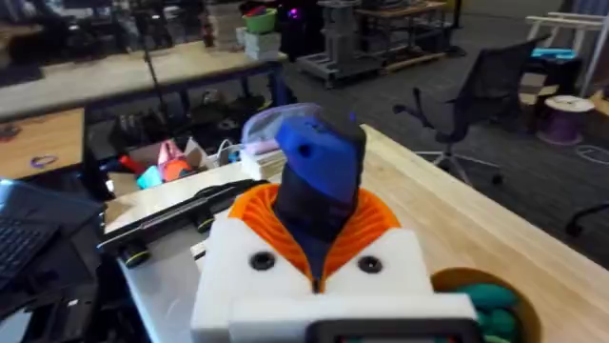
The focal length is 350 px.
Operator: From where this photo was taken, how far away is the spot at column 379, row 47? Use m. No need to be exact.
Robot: around 4.62 m
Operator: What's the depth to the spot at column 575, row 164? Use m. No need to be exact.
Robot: around 2.53 m
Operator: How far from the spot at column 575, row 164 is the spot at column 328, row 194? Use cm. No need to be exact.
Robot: around 306 cm
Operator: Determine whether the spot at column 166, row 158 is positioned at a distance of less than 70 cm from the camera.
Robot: nope
